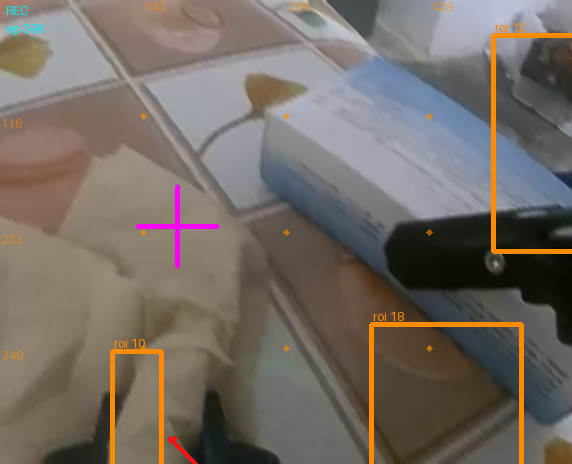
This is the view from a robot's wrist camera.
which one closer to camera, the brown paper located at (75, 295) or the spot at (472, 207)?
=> the brown paper located at (75, 295)
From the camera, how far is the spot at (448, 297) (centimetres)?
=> 15.0 cm
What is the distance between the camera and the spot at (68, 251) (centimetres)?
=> 12.7 cm
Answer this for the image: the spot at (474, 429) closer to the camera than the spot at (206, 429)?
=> no
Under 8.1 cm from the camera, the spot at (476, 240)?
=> no
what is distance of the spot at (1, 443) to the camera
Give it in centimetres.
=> 10.1 cm
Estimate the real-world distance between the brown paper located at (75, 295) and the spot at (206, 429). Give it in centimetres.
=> 4.9 cm
